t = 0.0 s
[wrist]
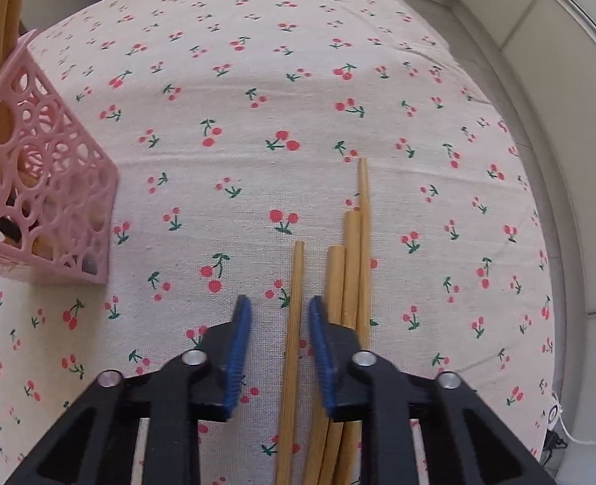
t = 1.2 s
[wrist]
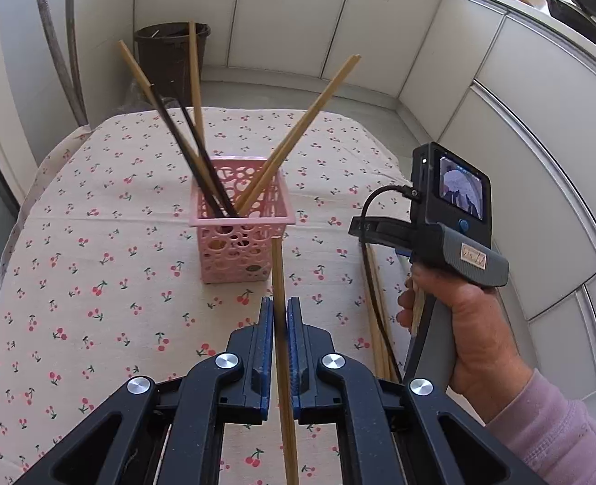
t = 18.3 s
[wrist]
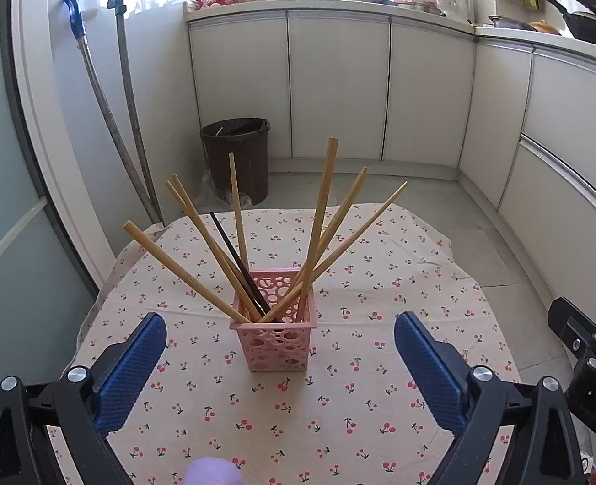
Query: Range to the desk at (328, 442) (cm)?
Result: Roughly 24 cm from the viewpoint.
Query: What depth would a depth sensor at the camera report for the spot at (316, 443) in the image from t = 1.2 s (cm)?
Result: 20 cm, roughly.
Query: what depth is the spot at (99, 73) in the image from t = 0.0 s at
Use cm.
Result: It's about 14 cm away.
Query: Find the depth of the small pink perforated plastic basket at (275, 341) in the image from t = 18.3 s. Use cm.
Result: It's about 26 cm away.
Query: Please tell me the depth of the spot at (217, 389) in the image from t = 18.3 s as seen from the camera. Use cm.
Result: 28 cm.
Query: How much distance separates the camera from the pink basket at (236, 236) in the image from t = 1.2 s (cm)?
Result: Looks like 21 cm.
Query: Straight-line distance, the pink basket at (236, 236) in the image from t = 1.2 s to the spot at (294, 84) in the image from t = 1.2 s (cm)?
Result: Approximately 112 cm.
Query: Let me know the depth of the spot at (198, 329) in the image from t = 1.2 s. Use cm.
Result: About 24 cm.
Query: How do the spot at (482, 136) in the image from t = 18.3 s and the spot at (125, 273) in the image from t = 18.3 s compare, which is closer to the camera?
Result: The spot at (125, 273) in the image from t = 18.3 s is closest.
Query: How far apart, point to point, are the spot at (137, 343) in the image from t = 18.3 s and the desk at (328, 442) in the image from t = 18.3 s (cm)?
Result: Around 25 cm.
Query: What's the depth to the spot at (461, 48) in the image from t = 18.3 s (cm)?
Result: It's about 82 cm away.
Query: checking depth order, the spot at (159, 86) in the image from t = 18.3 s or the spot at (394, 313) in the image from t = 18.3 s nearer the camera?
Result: Looks like the spot at (394, 313) in the image from t = 18.3 s.
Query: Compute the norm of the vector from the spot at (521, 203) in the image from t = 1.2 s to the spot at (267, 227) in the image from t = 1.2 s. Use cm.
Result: Somewhere around 79 cm.
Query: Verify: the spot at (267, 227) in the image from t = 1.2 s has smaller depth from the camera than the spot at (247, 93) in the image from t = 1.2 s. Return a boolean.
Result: true
